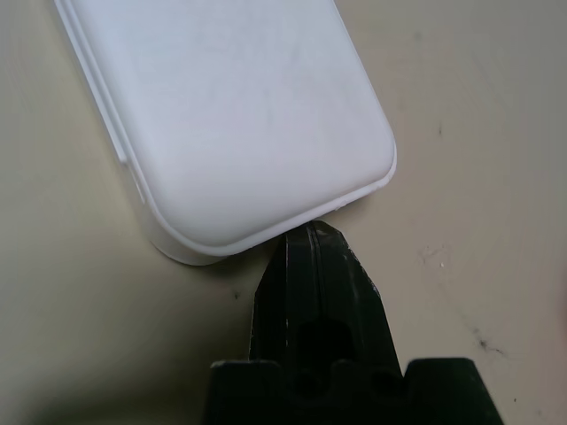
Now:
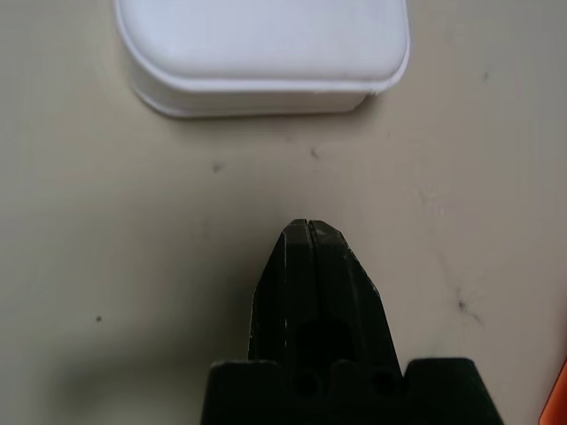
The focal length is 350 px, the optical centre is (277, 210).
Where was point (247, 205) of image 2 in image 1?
hidden
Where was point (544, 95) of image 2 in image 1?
[498, 139]
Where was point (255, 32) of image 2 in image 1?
[267, 173]
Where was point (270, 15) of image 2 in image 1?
[276, 153]
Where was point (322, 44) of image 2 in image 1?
[325, 164]
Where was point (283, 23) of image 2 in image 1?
[288, 156]
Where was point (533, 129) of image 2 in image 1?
[500, 171]
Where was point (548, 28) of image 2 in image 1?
[483, 83]
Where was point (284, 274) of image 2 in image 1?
on the gripper
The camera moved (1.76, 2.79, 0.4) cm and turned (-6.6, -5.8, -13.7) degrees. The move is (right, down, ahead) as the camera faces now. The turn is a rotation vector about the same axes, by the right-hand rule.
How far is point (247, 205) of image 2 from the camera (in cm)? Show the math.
In image 1: hidden, so can't triangulate
Depth by eye ≈ 10.9 cm
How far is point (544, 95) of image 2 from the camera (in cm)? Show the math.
In image 1: (498, 139)
Lens distortion: small
With the camera's turn undone = (498, 139) rotated by (6.6, 5.8, 13.7) degrees = (574, 154)
Shift in y = 154 - 95 = 59 px
Pixels from centre = 154 - 210 = -56 px
Depth = (focal length * move down - pixels from centre * move ahead) / shift = (350 * 2.79 - (-56) * 0.4) / 59 = (976.5 - (-22.4)) / 59 = 998.9 / 59 = 16.9 cm
